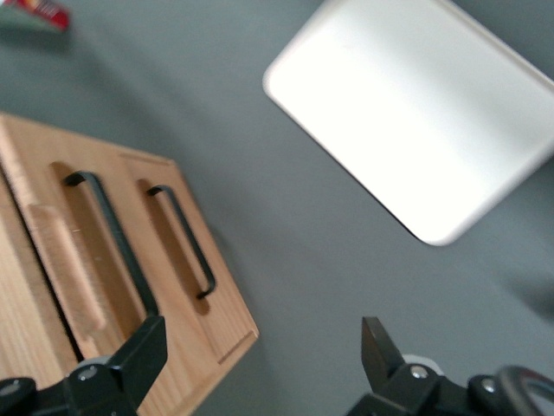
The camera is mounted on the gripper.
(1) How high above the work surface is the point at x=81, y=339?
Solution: 31.2 centimetres
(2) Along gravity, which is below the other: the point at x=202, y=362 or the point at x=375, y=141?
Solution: the point at x=375, y=141
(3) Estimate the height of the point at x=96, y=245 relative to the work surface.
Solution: 26.3 centimetres
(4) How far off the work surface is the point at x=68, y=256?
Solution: 29.5 centimetres
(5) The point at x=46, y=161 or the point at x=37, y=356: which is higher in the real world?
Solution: the point at x=37, y=356
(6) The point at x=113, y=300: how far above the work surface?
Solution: 27.1 centimetres
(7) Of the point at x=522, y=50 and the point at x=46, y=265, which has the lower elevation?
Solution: the point at x=522, y=50
